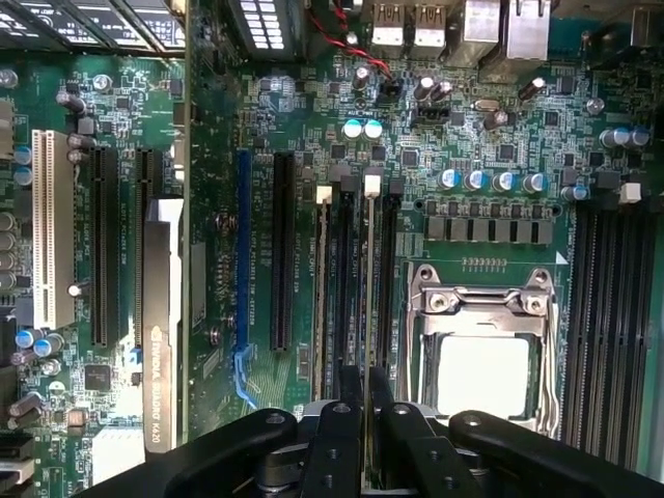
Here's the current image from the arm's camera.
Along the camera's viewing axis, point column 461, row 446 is 0.098 meters out.
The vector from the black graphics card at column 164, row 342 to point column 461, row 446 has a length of 0.087 meters.
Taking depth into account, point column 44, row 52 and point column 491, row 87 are 0.204 meters apart.
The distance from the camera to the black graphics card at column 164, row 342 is 0.122 meters.
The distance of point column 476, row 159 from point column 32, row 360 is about 0.228 meters.
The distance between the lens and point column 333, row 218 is 0.185 meters.
